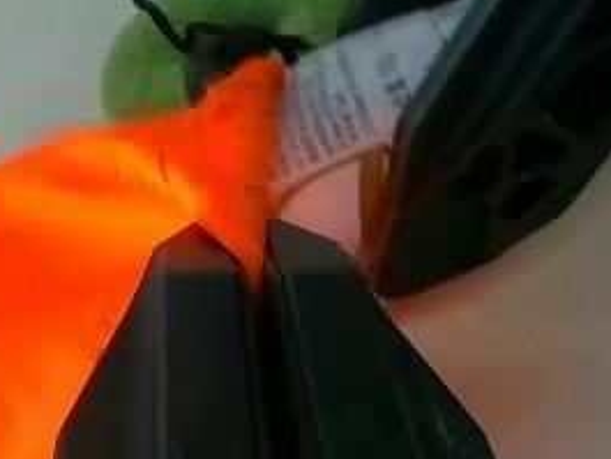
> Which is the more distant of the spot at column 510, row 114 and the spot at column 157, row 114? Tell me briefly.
The spot at column 157, row 114, it's more distant.
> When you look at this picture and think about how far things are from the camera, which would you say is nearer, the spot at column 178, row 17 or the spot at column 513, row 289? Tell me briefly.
The spot at column 513, row 289, by the look of it.
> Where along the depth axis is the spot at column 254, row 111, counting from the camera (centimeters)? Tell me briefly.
Roughly 13.2 cm from the viewpoint.
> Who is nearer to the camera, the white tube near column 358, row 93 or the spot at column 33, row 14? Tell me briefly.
The white tube near column 358, row 93 sits closer.
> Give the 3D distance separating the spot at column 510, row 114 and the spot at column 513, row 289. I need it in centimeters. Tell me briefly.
Somewhere around 3.8 cm.
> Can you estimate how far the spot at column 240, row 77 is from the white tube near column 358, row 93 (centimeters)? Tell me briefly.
Around 1.8 cm, point to point.
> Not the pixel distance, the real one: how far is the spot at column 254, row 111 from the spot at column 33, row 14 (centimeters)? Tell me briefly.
That's roughly 20.1 cm.
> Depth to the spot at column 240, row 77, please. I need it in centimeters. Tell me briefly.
It's about 14.1 cm away.
